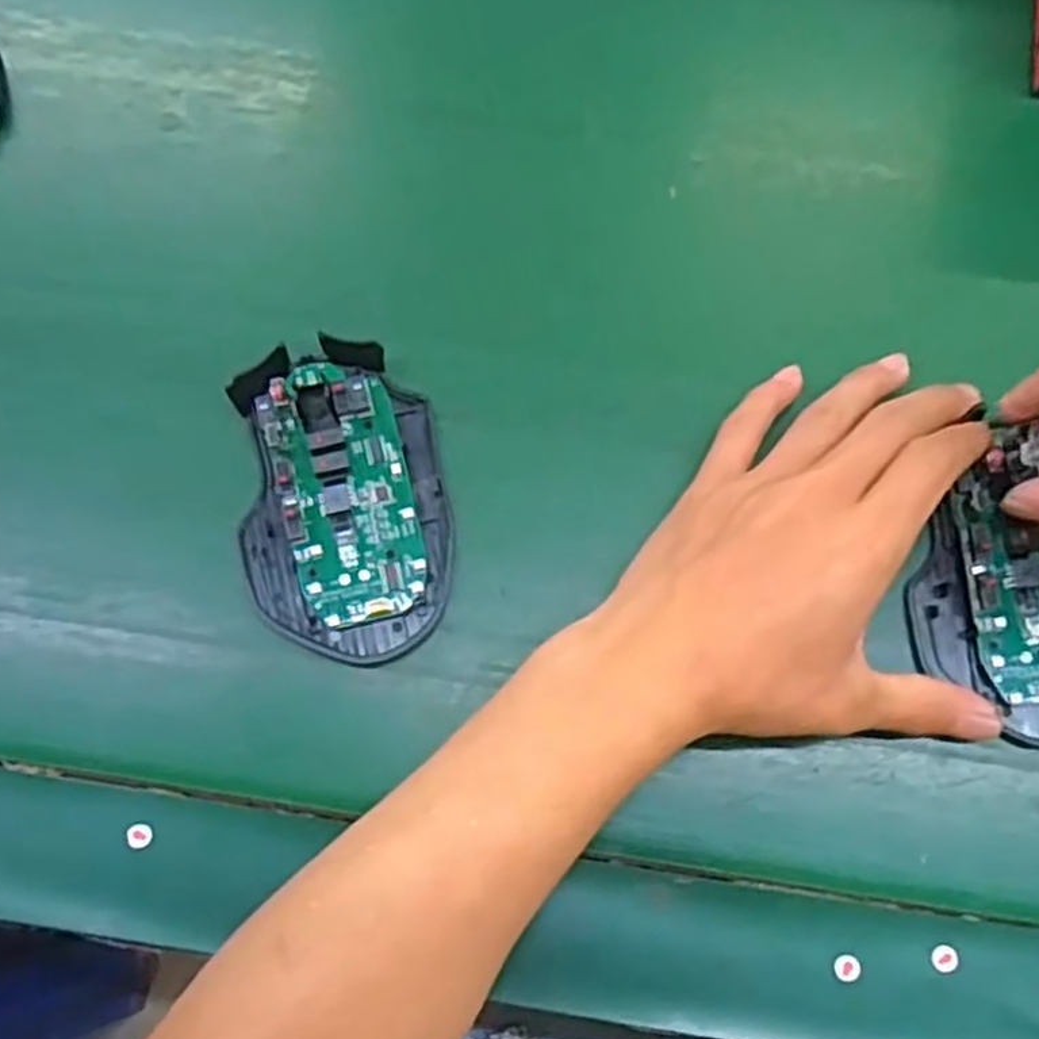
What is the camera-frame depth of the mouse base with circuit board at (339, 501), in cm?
34.2
